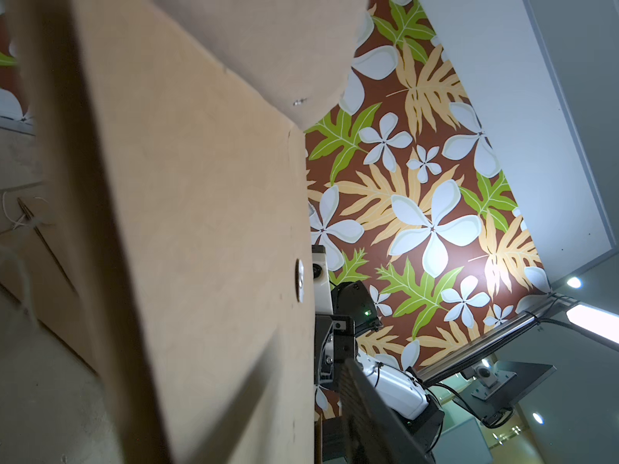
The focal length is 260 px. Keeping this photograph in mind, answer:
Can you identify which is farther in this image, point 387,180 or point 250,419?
point 387,180

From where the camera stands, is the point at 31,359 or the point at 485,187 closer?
the point at 31,359

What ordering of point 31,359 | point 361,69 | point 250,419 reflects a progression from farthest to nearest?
point 361,69 → point 31,359 → point 250,419

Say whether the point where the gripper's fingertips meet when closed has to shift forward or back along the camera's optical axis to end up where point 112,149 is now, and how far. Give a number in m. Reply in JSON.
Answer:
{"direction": "back", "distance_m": 0.060}

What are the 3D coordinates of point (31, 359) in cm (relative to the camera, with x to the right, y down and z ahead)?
(-34.1, 14.6, 29.1)

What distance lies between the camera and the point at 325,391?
0.076 metres

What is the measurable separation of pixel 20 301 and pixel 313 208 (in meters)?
0.615

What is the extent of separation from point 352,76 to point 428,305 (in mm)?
665

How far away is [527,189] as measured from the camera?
0.830m

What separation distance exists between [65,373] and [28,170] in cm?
33.1

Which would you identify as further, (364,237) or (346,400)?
(364,237)

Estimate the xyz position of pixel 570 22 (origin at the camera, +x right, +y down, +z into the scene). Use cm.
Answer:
(69.0, -52.5, 74.9)

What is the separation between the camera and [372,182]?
30.18 inches

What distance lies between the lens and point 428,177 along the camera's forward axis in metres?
0.774

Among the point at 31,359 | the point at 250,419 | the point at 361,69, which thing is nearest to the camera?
the point at 250,419

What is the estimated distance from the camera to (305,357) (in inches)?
6.30

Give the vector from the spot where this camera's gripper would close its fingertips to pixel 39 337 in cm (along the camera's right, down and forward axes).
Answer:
(-34.3, 7.9, 21.4)

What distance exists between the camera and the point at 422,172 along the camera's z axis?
2.533 ft

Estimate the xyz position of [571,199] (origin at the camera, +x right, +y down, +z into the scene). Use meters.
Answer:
(0.801, -0.095, 0.872)

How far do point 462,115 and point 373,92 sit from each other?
25.3 cm

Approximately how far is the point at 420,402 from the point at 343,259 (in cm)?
37.6

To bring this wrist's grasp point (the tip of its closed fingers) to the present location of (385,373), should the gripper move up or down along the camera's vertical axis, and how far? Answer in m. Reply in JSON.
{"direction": "down", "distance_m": 0.189}

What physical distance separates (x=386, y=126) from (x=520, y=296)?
0.633 meters

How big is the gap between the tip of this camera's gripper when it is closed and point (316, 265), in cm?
21.7

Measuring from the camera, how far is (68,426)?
0.297 meters

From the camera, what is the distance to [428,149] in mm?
766

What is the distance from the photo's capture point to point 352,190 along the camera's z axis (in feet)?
2.511
